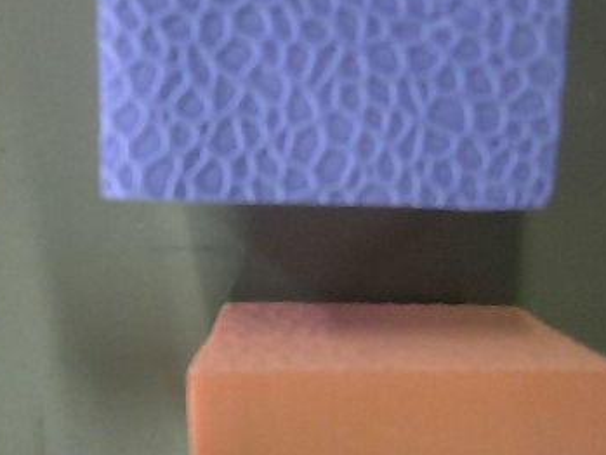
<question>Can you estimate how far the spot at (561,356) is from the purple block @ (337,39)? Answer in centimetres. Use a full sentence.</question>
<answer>From the purple block @ (337,39) to the spot at (561,356) it is 5.5 centimetres.</answer>
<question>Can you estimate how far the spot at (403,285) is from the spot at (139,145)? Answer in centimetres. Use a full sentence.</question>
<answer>From the spot at (139,145) to the spot at (403,285) it is 8.3 centimetres.</answer>
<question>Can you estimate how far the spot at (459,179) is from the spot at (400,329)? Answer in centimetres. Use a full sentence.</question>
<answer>From the spot at (400,329) to the spot at (459,179) it is 4.3 centimetres.</answer>
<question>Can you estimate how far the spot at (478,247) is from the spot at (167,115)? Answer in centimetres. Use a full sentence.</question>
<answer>From the spot at (167,115) to the spot at (478,247) it is 8.8 centimetres.</answer>
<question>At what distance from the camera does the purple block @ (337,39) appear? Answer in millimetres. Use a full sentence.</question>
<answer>The purple block @ (337,39) is at a depth of 104 millimetres.</answer>
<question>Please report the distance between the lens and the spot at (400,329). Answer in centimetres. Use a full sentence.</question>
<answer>The estimated depth of the spot at (400,329) from the camera is 14.1 centimetres.</answer>
